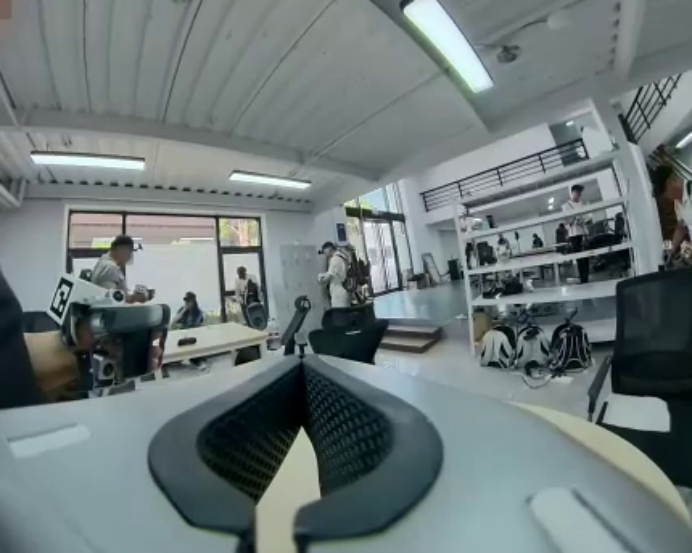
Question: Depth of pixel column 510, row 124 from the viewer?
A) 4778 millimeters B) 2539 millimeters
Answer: B)

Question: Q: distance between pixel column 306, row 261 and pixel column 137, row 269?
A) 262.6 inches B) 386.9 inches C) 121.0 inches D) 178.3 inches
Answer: C)

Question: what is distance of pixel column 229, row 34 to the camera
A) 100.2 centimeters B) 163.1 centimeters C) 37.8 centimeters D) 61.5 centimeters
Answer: A)

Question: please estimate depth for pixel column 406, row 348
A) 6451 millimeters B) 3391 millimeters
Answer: B)

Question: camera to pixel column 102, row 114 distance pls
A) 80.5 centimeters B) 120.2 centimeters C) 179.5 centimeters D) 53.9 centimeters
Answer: B)

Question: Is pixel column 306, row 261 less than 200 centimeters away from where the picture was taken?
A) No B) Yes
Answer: A)

